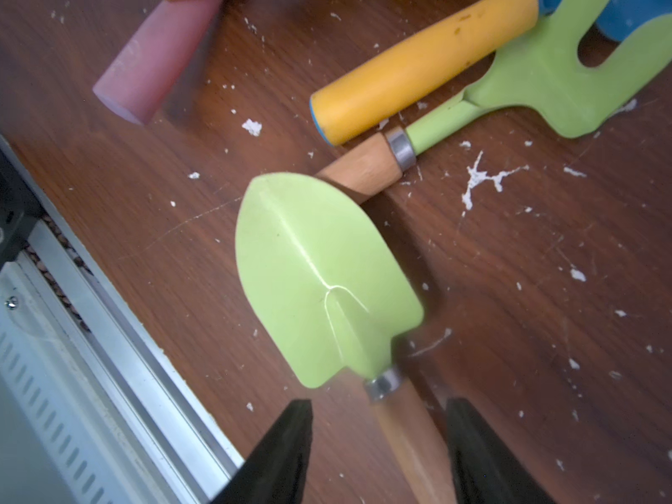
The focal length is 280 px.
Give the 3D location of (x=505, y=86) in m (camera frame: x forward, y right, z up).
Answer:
(0.126, 0.080, 0.073)

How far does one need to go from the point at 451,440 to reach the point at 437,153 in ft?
0.400

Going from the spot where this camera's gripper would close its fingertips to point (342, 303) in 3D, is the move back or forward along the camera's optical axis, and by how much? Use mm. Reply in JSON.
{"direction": "forward", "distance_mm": 36}

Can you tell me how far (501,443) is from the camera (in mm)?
69

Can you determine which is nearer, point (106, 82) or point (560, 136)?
point (560, 136)

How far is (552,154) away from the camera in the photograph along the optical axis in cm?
12.7

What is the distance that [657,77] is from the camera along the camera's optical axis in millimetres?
115

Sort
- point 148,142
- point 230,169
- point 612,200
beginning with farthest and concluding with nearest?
point 148,142 → point 230,169 → point 612,200

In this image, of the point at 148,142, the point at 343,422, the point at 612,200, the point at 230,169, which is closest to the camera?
the point at 612,200

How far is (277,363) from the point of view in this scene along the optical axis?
17.1cm

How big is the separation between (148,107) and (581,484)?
279 mm

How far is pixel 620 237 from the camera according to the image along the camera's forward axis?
4.55 inches

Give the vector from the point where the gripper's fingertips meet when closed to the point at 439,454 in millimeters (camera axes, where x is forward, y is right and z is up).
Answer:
(32, 37, -37)

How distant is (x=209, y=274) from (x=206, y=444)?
99 millimetres

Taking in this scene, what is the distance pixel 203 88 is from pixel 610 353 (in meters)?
0.273

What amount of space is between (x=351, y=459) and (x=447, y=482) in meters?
0.051

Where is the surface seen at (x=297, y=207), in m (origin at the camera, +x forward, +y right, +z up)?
(0.133, -0.016, 0.019)

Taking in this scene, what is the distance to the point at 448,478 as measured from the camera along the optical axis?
0.123m

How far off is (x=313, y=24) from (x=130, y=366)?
0.802ft

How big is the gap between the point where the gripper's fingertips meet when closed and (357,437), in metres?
0.070

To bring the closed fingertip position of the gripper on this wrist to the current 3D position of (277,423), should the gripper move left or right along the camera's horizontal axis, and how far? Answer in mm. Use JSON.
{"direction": "left", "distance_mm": 27}

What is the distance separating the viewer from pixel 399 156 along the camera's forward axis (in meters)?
0.137

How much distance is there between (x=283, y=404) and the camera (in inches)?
6.61

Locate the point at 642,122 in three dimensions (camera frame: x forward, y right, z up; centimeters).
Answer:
(11.5, 14.1, 5.6)

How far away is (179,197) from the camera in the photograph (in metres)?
0.204

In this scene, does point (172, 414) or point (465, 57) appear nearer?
point (465, 57)

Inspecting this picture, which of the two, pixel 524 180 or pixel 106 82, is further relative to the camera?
pixel 106 82
